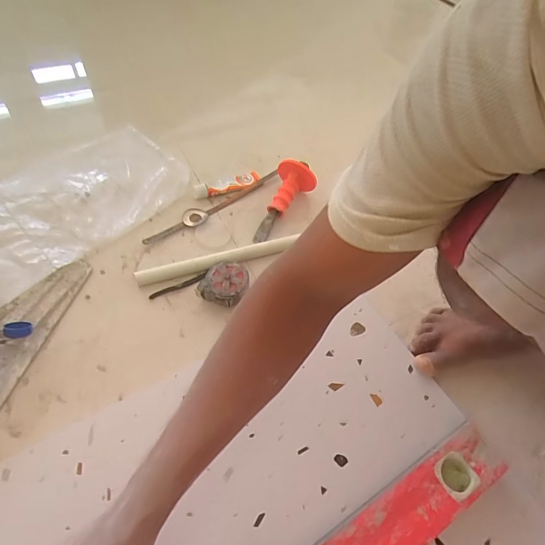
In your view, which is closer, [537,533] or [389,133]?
[389,133]

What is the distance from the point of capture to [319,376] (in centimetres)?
48.6

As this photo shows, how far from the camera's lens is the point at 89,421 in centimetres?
43.6

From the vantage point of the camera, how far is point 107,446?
1.384 feet

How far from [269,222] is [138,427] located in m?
0.37

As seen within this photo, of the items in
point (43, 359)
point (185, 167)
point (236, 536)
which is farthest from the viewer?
point (185, 167)

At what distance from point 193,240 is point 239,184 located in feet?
0.50

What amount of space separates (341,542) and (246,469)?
12.1cm

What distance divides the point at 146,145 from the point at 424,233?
66.0 cm

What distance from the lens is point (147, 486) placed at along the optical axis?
287 mm

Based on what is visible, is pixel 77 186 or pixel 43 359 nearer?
pixel 43 359

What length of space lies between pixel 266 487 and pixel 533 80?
1.411ft

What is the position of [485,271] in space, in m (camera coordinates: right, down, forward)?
(0.115, -0.001, 0.194)

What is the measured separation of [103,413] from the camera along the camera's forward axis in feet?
1.45

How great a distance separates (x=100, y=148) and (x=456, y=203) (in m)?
0.72

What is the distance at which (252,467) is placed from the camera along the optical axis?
1.377 feet

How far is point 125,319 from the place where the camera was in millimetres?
522

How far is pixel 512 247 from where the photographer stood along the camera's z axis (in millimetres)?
185

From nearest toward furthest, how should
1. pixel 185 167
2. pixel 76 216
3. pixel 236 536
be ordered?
1. pixel 236 536
2. pixel 76 216
3. pixel 185 167

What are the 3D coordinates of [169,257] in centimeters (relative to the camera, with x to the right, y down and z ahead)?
(-16.8, -2.4, 59.0)

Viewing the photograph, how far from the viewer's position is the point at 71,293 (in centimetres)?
53.0

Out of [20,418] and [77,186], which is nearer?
[20,418]

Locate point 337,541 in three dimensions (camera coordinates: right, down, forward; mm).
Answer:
(65, 271, 365)
